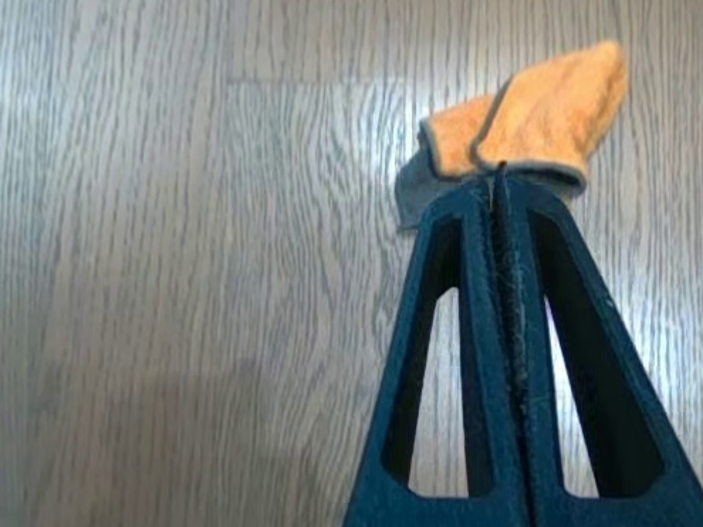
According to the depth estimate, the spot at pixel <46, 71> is twenty-six inches from the camera.
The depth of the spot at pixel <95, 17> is twenty-seven inches.
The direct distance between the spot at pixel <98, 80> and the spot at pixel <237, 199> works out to five inches.
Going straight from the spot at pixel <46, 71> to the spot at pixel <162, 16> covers four inches.
